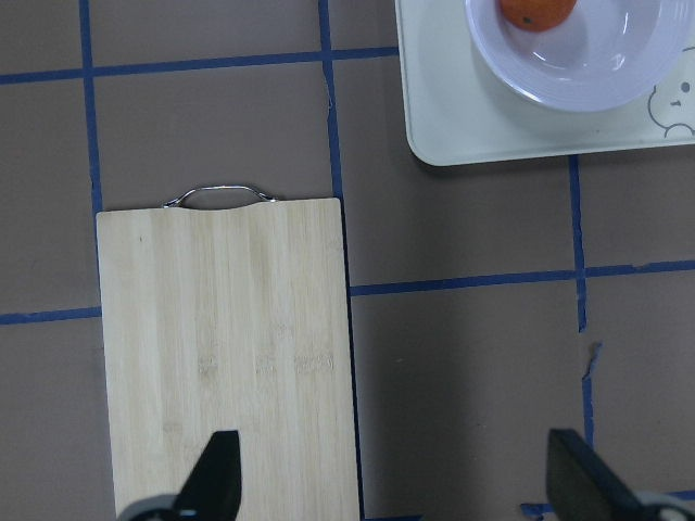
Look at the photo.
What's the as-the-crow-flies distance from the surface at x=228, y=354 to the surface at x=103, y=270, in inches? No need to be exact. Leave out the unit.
6

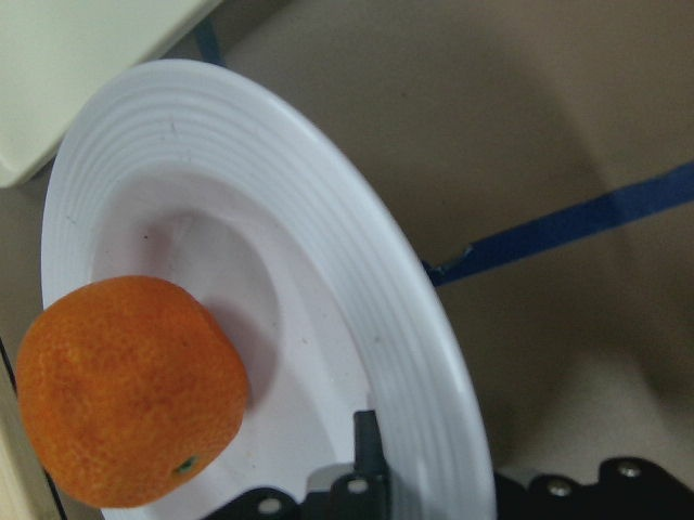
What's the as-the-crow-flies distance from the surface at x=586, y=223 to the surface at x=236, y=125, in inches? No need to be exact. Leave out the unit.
4

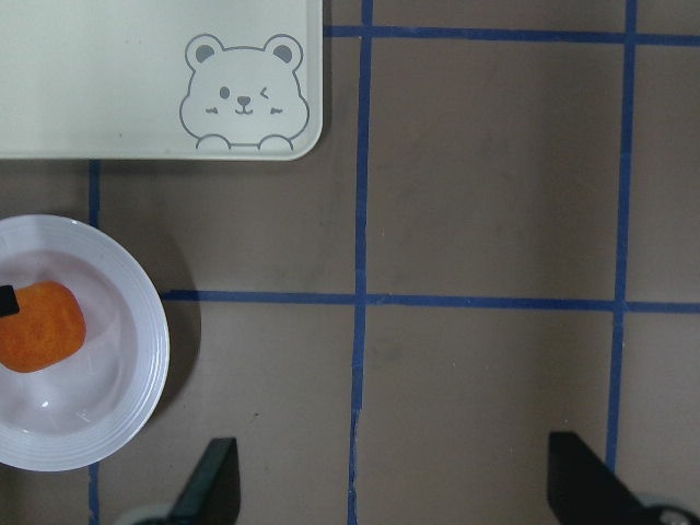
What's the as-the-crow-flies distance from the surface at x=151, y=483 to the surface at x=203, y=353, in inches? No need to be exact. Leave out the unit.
5

